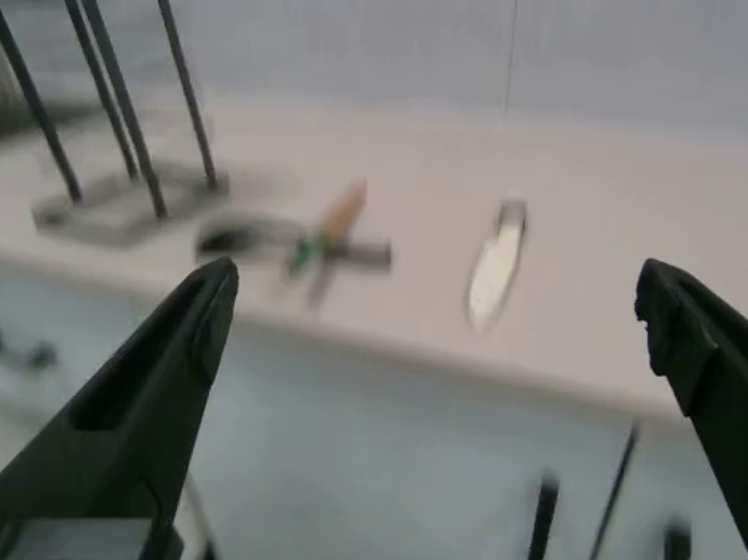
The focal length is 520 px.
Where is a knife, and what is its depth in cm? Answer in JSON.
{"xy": [495, 280], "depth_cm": 39.5}
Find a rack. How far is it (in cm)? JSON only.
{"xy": [142, 160], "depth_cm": 46.4}
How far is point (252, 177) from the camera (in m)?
0.613
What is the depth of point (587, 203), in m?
0.546
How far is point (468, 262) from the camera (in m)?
0.436
